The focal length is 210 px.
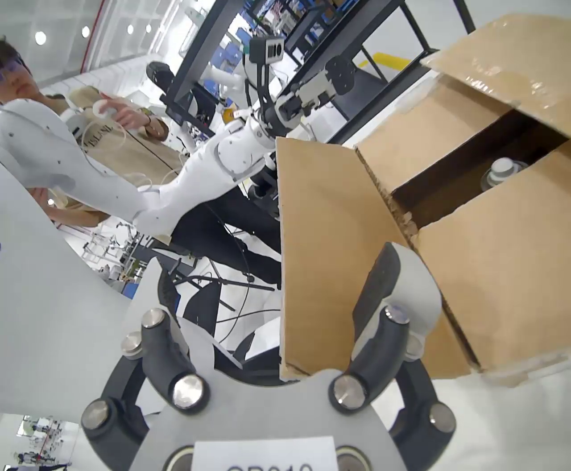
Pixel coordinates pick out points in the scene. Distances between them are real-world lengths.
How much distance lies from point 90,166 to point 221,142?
0.261 metres

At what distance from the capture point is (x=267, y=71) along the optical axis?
1.156ft

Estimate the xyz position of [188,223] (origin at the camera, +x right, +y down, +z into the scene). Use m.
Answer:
(-0.363, -0.038, 0.852)

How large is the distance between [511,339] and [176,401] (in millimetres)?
176

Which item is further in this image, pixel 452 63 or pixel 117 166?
pixel 117 166

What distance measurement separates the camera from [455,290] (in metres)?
0.151

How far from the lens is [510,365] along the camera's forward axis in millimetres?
112

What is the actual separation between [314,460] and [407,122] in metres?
0.305

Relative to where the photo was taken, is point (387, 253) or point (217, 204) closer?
point (387, 253)

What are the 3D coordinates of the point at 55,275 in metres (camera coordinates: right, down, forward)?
(-0.284, 0.052, 0.257)

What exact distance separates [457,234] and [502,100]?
0.114 meters

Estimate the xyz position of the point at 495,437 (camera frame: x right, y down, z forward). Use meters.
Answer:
(0.217, 0.204, 0.186)

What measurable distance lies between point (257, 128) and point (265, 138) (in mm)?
23

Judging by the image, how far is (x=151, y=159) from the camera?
2.600 ft

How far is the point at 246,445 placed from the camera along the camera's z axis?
0.153 feet

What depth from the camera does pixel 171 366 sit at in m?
0.061

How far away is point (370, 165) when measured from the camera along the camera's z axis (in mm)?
266

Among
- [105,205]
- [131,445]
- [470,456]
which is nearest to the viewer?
[131,445]

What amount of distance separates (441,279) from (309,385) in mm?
153

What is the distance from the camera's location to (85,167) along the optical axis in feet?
1.309

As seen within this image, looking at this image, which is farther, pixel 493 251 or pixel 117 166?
pixel 117 166

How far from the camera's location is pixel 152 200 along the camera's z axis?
0.544m

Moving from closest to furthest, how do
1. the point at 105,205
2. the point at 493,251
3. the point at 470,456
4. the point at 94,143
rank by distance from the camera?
the point at 493,251, the point at 470,456, the point at 105,205, the point at 94,143
